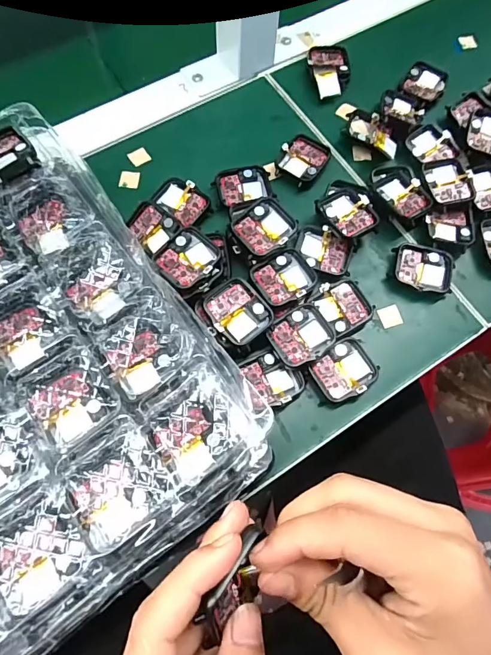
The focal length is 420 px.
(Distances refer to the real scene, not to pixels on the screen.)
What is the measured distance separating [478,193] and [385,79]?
14.1 cm

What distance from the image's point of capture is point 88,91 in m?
0.442

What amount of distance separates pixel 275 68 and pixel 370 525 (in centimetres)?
39.4

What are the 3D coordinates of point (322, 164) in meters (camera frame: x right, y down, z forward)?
(0.064, -0.136, 0.352)

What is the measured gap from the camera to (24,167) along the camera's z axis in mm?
279

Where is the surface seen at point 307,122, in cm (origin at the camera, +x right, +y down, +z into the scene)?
(5.6, -18.4, 37.9)

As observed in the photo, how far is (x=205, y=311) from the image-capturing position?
0.284 meters

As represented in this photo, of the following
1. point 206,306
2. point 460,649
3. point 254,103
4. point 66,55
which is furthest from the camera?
point 66,55

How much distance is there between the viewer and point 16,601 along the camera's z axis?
20.4cm

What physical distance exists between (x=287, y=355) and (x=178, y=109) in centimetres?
25.0

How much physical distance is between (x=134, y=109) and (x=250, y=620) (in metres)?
0.387

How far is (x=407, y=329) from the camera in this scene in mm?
316

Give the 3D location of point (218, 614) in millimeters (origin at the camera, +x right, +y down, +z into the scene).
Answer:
(-11, 122, 179)

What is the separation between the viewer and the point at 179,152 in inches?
14.41

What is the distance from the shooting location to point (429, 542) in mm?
160

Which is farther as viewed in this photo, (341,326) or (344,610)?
(341,326)

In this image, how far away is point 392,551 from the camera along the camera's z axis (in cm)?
16.0

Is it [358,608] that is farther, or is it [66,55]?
[66,55]

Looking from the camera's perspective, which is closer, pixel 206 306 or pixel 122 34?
pixel 206 306

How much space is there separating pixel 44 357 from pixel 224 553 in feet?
0.496

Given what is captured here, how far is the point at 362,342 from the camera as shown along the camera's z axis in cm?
30.6

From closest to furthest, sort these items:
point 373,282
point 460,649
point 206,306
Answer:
1. point 460,649
2. point 206,306
3. point 373,282

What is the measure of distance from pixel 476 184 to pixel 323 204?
0.140m
